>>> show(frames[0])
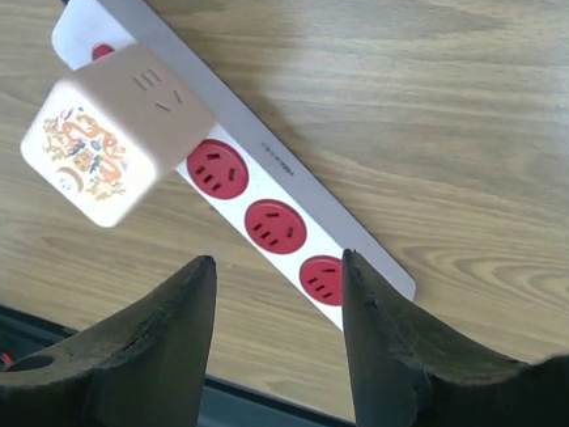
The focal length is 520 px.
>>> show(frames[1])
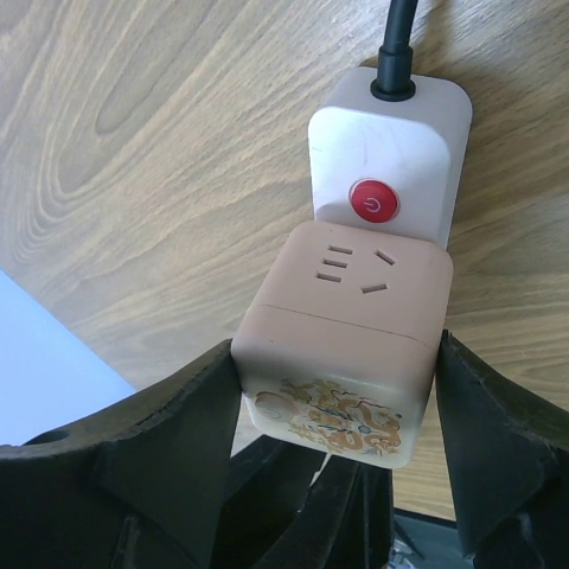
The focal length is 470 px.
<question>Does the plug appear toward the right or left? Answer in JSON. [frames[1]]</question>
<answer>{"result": "right"}</answer>
